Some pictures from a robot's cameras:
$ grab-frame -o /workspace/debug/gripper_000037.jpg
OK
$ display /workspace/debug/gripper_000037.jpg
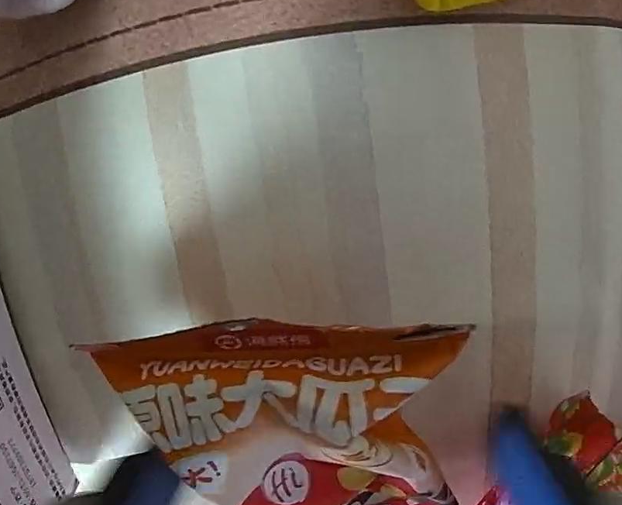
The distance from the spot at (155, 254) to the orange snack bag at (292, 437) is 0.046 meters.
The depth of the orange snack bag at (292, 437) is 0.081 meters.
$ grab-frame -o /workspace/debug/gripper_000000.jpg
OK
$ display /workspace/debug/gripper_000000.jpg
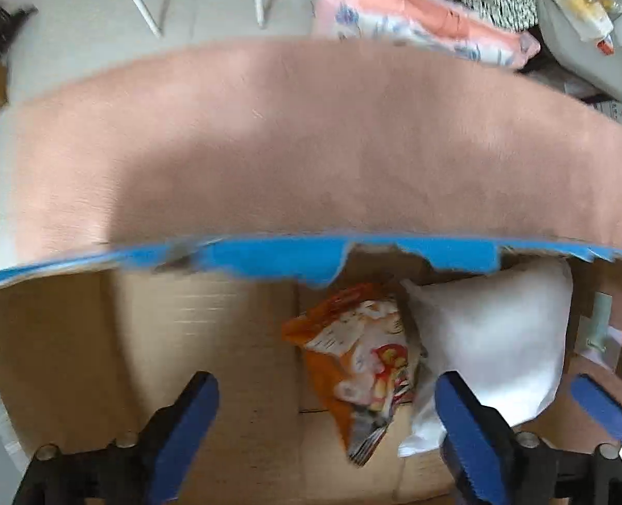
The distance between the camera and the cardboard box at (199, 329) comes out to 0.203 meters.
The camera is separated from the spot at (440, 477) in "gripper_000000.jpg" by 0.204 meters.
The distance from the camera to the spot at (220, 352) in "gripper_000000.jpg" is 0.207 meters.
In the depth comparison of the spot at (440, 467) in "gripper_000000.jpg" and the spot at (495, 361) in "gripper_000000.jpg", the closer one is the spot at (495, 361) in "gripper_000000.jpg".
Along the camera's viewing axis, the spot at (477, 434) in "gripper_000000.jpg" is 0.073 meters out.
